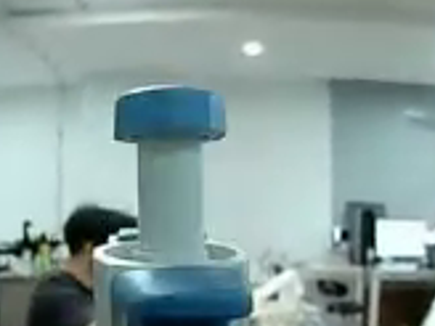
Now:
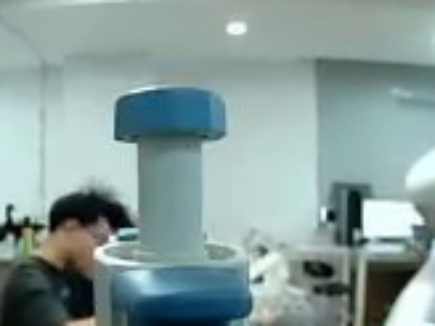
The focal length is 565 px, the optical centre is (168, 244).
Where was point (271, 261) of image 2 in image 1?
[286, 278]
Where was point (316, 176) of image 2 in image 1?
[331, 195]
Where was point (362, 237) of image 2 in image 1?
[375, 256]
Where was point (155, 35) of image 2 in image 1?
[171, 55]
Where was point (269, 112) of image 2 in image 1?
[283, 131]
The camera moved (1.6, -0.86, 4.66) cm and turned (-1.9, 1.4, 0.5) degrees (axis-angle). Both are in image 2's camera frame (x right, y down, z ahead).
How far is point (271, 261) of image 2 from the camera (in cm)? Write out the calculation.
Match in image 1: (286, 278)
Lens distortion: small
Without the rotation = (286, 278) rotated by (1.9, -1.4, -0.5) degrees = (272, 258)
Disparity in y = 258 - 261 = -3 px, too small to triangulate
Depth ≈ 242.6 cm
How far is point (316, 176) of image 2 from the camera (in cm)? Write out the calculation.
Match in image 1: (331, 195)
Lens distortion: too large to triangulate
Depth ≈ 528.5 cm
